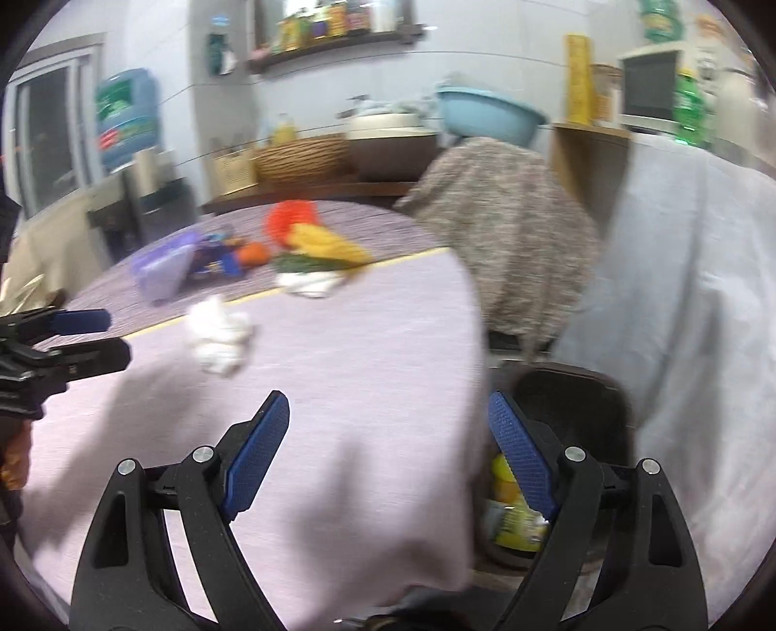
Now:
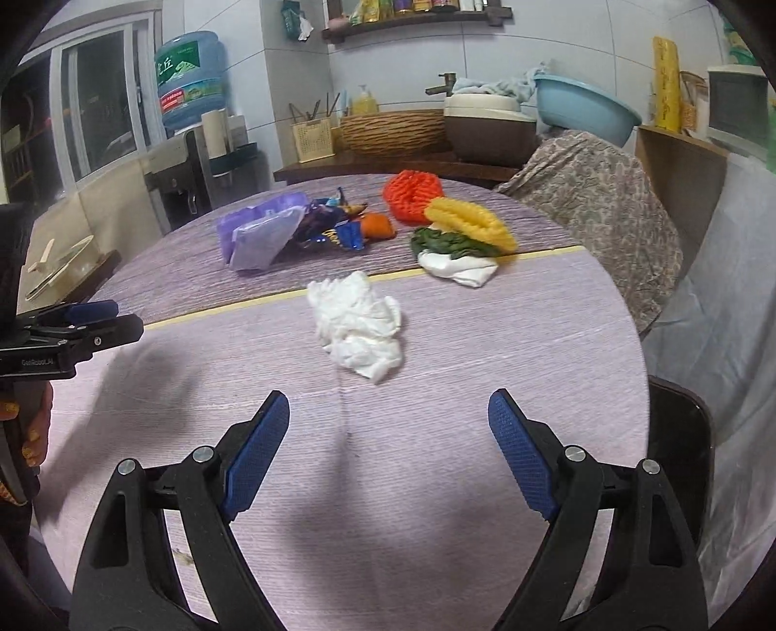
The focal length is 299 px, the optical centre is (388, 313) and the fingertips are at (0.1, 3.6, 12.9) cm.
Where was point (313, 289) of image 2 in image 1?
[190, 311]
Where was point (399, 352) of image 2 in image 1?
[245, 353]
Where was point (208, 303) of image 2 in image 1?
[128, 330]
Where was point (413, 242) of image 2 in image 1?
[278, 265]
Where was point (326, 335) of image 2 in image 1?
[193, 345]
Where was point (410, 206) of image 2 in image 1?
[288, 232]
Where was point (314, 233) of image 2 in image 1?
[203, 265]
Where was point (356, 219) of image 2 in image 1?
[239, 250]
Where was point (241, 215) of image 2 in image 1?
[151, 254]
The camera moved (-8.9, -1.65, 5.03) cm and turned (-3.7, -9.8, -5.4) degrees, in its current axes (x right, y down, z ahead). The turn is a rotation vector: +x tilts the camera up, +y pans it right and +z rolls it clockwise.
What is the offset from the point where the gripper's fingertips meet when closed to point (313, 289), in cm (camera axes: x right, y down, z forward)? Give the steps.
Same point in image 1: (190, 311)
Lens distortion: too large to triangulate
Estimated depth ≈ 22.0 cm
Right of the camera ≈ -5.7 cm
Down from the camera ≈ -1.8 cm
From the fingertips = (right, down, depth) - fingertips = (-5.7, -1.8, 22.0) - (0.1, 3.6, 12.9) = (-5.8, -5.4, 9.1) cm
Between the fingers? no
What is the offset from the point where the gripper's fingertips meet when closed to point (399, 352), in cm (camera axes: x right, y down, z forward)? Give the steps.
Same point in image 1: (245, 353)
Lens distortion: too large to triangulate
Estimated depth ≈ 18.9 cm
Right of the camera = (x - centre x) × depth / focal length = (399 - 388) × 18.9 / 299 = 0.7 cm
Down from the camera = (y - centre y) × depth / focal length = (352 - 313) × 18.9 / 299 = 2.5 cm
From the fingertips = (right, down, depth) - fingertips = (0.7, 2.5, 18.9) - (0.1, 3.6, 12.9) = (0.6, -1.1, 6.0) cm
Between the fingers? no
